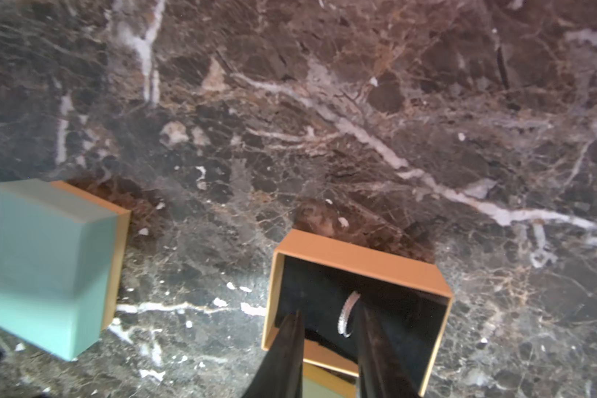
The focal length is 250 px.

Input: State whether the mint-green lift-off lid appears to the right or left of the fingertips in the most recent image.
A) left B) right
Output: A
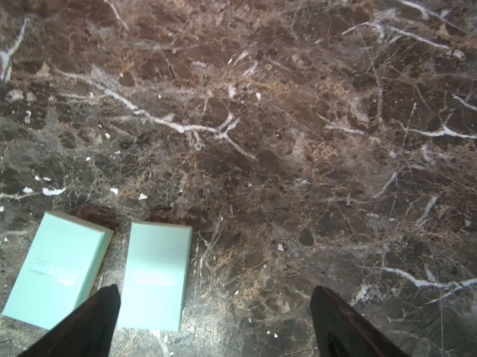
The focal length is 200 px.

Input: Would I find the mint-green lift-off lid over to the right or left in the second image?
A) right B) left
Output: B
